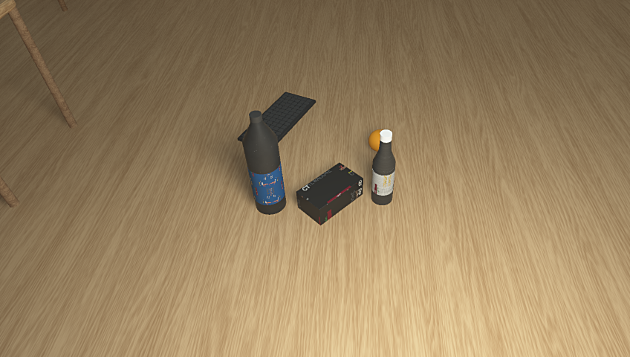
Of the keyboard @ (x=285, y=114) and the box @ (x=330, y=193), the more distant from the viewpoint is the keyboard.
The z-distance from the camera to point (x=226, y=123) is 1.58 m.
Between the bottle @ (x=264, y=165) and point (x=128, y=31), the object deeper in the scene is point (x=128, y=31).
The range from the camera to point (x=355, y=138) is 1.48 m.
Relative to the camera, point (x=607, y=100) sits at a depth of 1.55 m.
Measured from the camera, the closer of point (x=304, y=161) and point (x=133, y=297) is point (x=133, y=297).
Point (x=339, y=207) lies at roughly 1.24 m from the camera.
